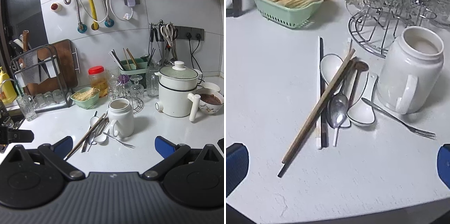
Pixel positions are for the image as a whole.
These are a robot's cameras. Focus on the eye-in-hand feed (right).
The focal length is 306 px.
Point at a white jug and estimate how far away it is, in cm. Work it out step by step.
Location: (409, 73)
Opposite edges: (384, 61), (436, 80)
Apparent size = √((436 − 384)² + (80 − 61)²) = 55 px
True size ≈ 8.4 cm
Distance from the camera = focal length × true size ÷ apparent size = 306 × 8.4 ÷ 55 = 46.7 cm
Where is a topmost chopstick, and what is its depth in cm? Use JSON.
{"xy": [320, 106], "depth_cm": 46.0}
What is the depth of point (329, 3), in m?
0.687
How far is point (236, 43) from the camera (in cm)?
54.0
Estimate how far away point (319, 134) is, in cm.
43.3
